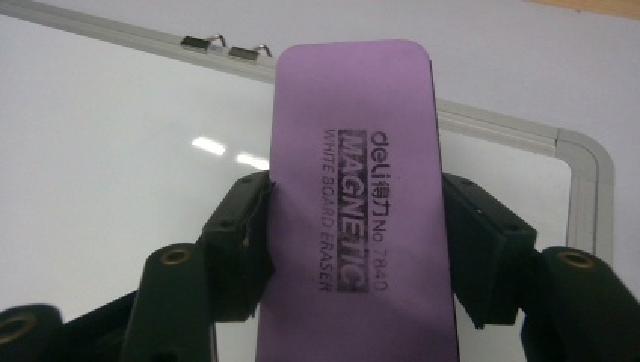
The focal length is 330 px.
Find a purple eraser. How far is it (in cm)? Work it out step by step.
Location: (356, 305)
Opposite edges: (270, 201), (443, 201)
Span in pixels = 443 - 270 = 173 px
Actual span: about 4.4 cm
Distance = focal length * actual span / span in pixels = 330 * 4.4 / 173 = 8.4 cm
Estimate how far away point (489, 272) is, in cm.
6.7
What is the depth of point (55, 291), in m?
0.150
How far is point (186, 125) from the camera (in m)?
0.183
